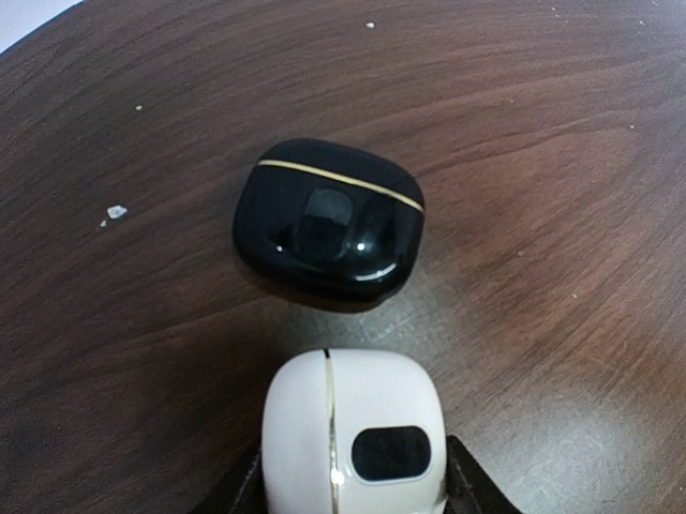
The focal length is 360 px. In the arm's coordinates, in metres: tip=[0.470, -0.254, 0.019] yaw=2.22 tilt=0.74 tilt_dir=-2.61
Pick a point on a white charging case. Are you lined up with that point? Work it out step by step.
White charging case: pixel (353, 439)
Where the gripper would land if it went straight down: (356, 454)
Gap right in the image ≈ -0.003 m
Gap up in the image ≈ 0.009 m
Image right, in the arm's axes = (cos(yaw), sin(yaw)) = (cos(2.22), sin(2.22)) = (-0.605, 0.797)
Image up, in the arm's axes = (-sin(yaw), cos(yaw)) = (-0.797, -0.605)
Move = gap right · image right + gap up · image up = -0.003 · (-0.605, 0.797) + 0.009 · (-0.797, -0.605) = (-0.005, -0.008) m
Goal = tip + move = (0.470, -0.254) + (-0.005, -0.008) = (0.465, -0.262) m
Distance to move = √((-0.005)² + (-0.008)²) = 0.009 m
Lined up (within 0.02 m)? 0.009 < 0.02, so yes
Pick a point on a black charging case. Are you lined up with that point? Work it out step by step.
Black charging case: pixel (329, 220)
Where the gripper would land if it went straight down: (356, 454)
Gap right in the image ≈ -0.009 m
Gap up in the image ≈ 0.062 m
Image right, in the arm's axes = (cos(yaw), sin(yaw)) = (cos(2.22), sin(2.22)) = (-0.605, 0.797)
Image up, in the arm's axes = (-sin(yaw), cos(yaw)) = (-0.797, -0.605)
Move = gap right · image right + gap up · image up = -0.009 · (-0.605, 0.797) + 0.062 · (-0.797, -0.605) = (-0.044, -0.045) m
Goal = tip + move = (0.470, -0.254) + (-0.044, -0.045) = (0.426, -0.299) m
Distance to move = √((-0.044)² + (-0.045)²) = 0.063 m
Lined up (within 0.02 m)? 0.063 ≥ 0.02, so no
